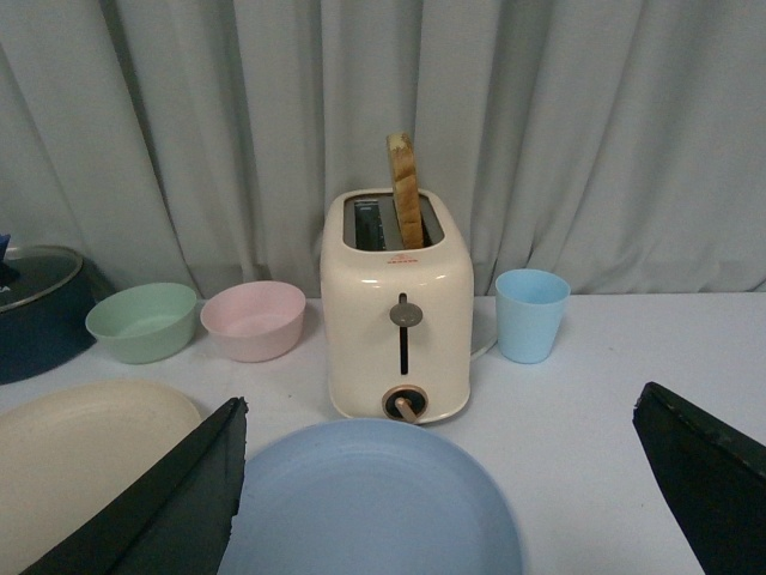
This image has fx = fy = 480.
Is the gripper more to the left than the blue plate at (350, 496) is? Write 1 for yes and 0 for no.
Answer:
0
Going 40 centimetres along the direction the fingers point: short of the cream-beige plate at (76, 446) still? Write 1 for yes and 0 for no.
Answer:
0
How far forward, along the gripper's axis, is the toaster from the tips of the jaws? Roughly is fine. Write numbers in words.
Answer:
Twenty-three centimetres.
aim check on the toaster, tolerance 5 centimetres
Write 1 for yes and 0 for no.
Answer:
0
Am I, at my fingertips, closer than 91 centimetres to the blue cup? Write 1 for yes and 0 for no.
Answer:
1
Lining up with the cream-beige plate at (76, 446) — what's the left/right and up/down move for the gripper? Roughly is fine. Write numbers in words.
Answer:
Left: twenty-eight centimetres / down: twenty-six centimetres.
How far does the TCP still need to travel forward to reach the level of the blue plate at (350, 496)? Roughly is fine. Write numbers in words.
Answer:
Sixteen centimetres.
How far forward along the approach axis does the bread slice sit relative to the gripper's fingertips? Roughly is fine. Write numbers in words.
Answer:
Thirty-four centimetres.
